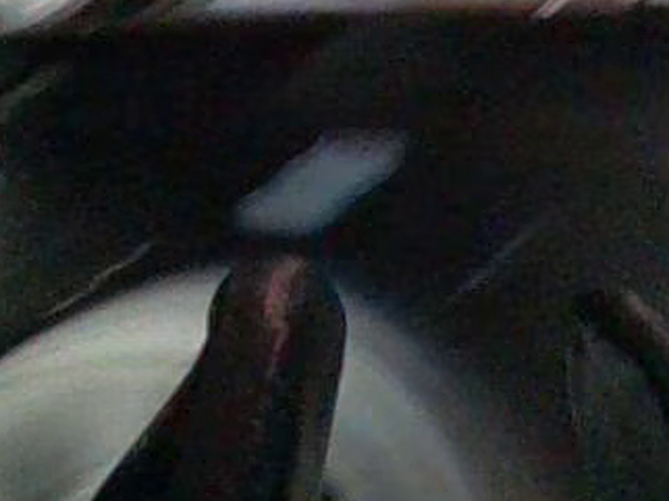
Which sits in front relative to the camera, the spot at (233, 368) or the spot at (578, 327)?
the spot at (233, 368)
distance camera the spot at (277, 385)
about 76mm
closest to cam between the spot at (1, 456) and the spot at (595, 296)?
the spot at (595, 296)
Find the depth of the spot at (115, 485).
about 70mm
